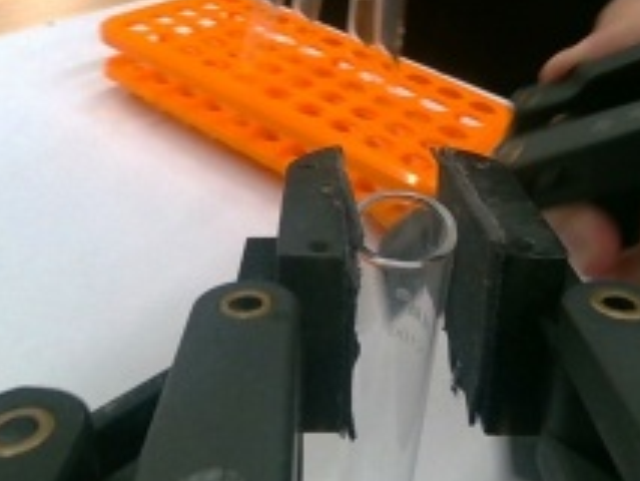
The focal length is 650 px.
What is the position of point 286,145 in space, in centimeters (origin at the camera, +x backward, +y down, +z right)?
(-37.0, -5.4, -1.9)

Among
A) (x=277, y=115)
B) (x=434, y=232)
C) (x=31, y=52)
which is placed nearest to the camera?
(x=434, y=232)

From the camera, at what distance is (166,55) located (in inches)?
14.92

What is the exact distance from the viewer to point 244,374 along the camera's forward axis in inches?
2.51

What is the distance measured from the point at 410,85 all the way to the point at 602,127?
0.242 metres

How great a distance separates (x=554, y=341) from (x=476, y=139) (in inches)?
11.45

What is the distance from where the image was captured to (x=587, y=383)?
0.221ft

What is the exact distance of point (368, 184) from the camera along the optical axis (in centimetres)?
33.8

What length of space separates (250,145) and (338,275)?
0.298 m

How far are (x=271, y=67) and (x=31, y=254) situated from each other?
17.6cm

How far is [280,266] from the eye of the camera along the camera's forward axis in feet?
0.267

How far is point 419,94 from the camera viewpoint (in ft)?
1.268

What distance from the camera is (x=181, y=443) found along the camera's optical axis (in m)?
0.056

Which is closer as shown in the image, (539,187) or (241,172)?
(539,187)

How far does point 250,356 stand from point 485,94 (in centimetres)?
37.1

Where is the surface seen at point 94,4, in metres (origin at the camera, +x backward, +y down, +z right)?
(-0.580, -0.216, -0.206)

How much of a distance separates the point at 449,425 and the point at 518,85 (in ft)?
3.231

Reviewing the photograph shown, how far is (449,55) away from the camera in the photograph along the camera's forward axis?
1.192m

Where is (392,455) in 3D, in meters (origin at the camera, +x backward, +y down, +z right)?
(-0.104, 0.033, 0.011)

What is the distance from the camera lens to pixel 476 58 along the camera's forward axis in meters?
1.159

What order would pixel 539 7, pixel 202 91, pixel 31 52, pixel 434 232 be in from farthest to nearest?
1. pixel 539 7
2. pixel 31 52
3. pixel 202 91
4. pixel 434 232

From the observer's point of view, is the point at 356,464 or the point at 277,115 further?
the point at 277,115

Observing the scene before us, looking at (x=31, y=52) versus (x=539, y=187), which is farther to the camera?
(x=31, y=52)
